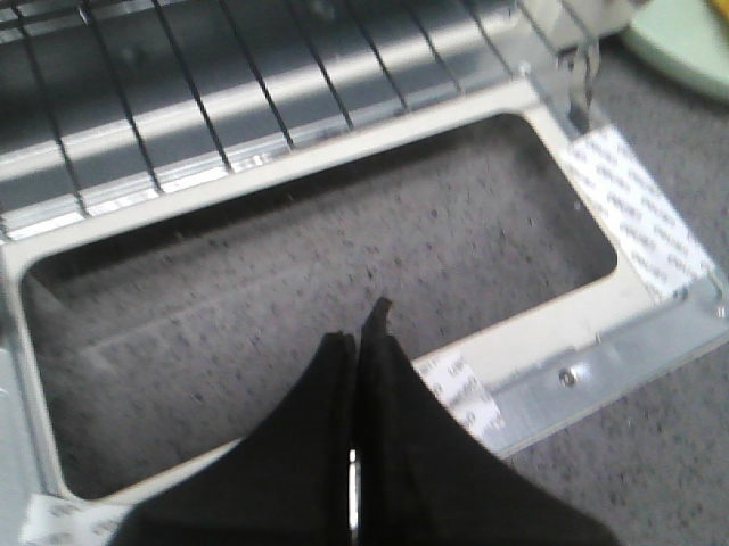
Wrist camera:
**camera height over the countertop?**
It's 9.1 inches up.

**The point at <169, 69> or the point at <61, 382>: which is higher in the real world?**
It's the point at <169, 69>.

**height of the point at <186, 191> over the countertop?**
It's 1.4 inches up.

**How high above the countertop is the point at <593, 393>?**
Its height is 1.3 inches.

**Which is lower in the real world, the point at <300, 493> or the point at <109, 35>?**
It's the point at <109, 35>.

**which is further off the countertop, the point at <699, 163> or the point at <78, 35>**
It's the point at <78, 35>.

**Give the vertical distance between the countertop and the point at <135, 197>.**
It's 1.5 inches up.

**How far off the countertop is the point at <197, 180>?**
Its height is 1.5 inches.

